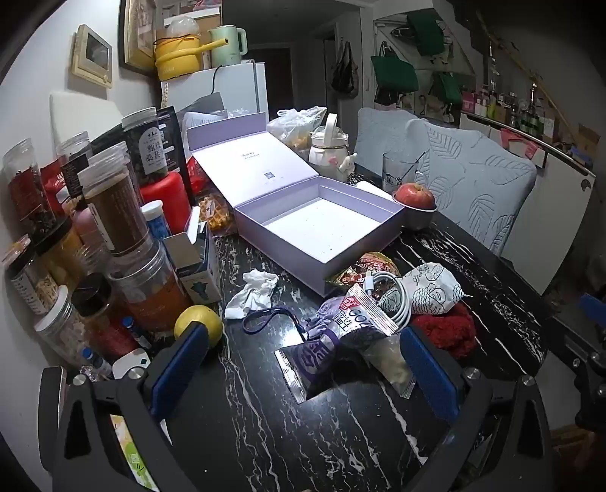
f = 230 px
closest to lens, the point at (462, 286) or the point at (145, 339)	The point at (145, 339)
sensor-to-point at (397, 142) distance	84.8 centimeters
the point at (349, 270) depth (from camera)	28.8 centimeters
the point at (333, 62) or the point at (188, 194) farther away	The point at (333, 62)
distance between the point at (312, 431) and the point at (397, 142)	101.5 centimeters
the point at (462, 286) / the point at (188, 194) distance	55.1 centimeters
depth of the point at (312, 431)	17.5 centimeters
